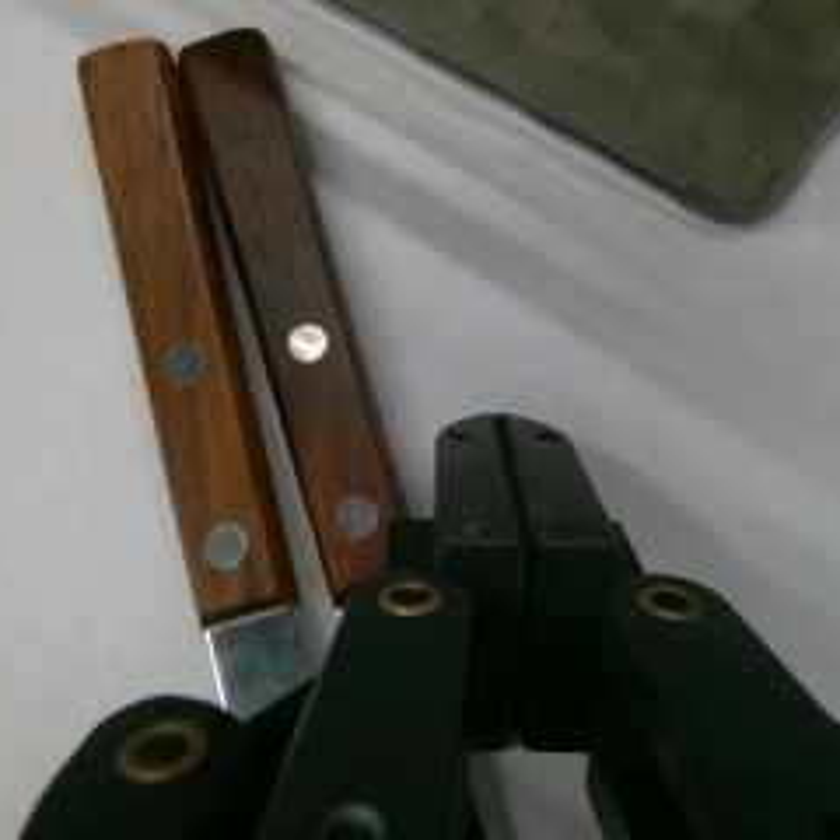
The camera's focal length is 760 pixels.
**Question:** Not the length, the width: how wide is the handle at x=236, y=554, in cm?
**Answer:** 1.4 cm

